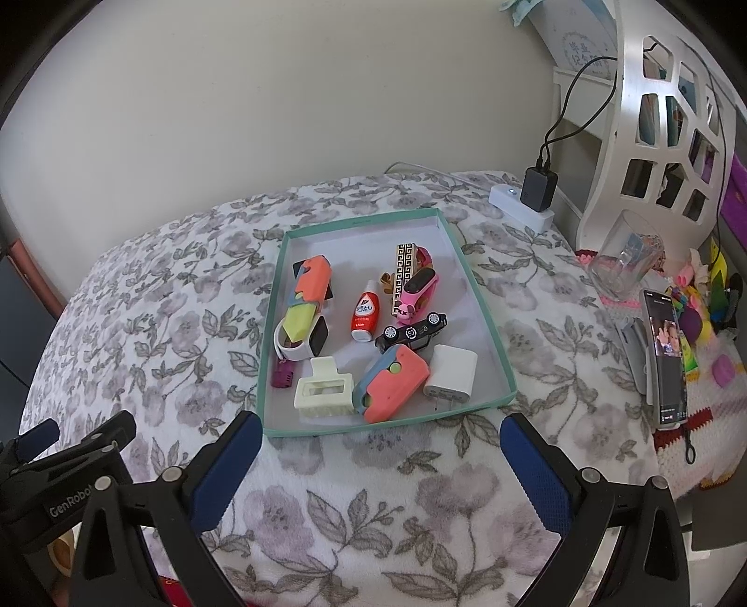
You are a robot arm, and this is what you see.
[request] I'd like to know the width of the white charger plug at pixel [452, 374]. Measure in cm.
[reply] 4.0
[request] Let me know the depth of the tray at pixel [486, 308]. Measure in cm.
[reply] 27.4
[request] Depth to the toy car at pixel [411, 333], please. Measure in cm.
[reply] 26.3
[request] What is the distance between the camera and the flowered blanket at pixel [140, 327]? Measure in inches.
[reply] 14.1
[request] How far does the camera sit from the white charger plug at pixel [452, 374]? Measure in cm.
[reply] 23.8
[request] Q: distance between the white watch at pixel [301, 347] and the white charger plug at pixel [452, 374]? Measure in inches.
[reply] 5.5
